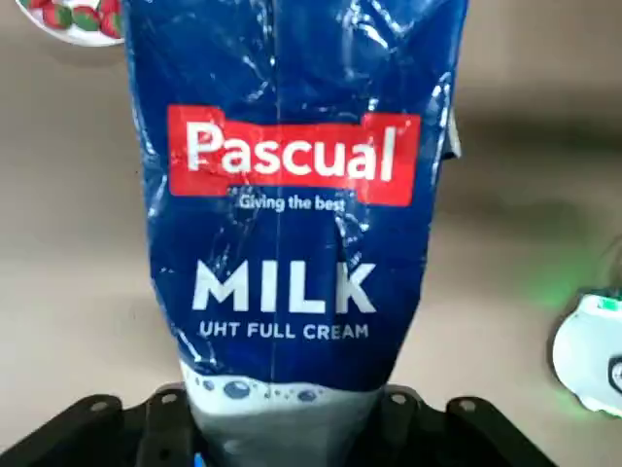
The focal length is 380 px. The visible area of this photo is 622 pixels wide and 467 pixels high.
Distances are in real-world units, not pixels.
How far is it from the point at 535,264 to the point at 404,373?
0.921 ft

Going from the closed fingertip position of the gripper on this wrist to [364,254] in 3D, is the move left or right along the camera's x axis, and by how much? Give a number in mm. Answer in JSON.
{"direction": "right", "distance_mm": 19}

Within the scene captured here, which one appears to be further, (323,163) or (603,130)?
(603,130)

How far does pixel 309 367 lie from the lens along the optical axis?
0.083m

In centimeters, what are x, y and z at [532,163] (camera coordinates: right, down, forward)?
(35.6, -12.2, 60.8)

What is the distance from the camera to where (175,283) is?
0.079 m

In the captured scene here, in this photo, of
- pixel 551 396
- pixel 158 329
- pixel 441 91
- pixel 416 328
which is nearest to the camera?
pixel 441 91

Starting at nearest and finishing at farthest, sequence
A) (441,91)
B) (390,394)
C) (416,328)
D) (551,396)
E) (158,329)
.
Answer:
(441,91) → (390,394) → (158,329) → (416,328) → (551,396)

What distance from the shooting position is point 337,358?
83mm

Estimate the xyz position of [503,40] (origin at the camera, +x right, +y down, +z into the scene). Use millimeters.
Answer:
(304, -315, 593)

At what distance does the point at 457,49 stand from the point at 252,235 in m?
0.053

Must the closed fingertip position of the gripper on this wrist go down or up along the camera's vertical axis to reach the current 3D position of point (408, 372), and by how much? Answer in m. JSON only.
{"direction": "down", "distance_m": 0.153}

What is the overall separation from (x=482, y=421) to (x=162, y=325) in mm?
484

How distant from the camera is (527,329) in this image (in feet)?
2.011

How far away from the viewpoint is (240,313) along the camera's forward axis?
80mm

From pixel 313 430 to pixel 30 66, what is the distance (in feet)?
1.908

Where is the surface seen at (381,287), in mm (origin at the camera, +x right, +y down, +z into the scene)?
(15, 10, 81)

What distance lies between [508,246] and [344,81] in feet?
2.025

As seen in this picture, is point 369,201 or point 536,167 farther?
point 536,167

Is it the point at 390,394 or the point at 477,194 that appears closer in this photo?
the point at 390,394

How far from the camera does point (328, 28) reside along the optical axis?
69 millimetres

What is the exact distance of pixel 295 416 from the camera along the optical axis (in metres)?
0.088

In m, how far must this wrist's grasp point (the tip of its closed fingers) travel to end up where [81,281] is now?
0.441

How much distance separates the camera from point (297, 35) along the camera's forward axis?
0.069 meters

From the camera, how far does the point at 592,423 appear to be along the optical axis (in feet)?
2.106

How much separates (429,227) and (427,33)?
37mm

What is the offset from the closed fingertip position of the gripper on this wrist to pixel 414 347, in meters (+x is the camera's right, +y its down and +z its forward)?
(0.164, 0.116, 0.420)
